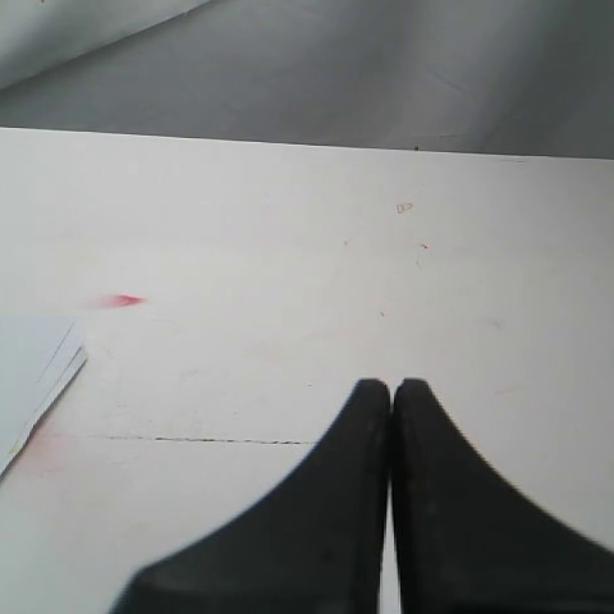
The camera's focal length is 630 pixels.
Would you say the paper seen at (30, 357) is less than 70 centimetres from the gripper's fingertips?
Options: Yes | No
Yes
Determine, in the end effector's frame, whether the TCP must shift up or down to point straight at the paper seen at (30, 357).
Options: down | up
down
